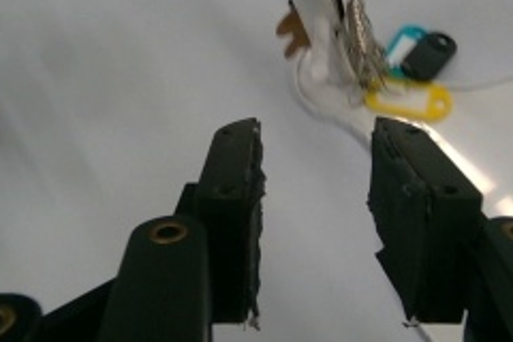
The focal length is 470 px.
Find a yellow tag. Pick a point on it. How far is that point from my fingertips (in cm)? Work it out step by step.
Where the fingertips would meet: at (313, 157), depth ≈ 11.2 cm
Yellow tag: at (417, 101), depth ≈ 26.6 cm
Ahead = object depth - fingertip depth = 26.6 - 11.2 = 15.4 cm
Right of the fingertips ≈ 7.2 cm
Down from the fingertips ≈ -2.3 cm
Distance = √(ahead² + right² + down²) = √(15.4² + 7.2² + (-2.3)²) = 17.2 cm
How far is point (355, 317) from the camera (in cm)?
24.7
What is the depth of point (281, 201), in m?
0.279
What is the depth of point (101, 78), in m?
0.351
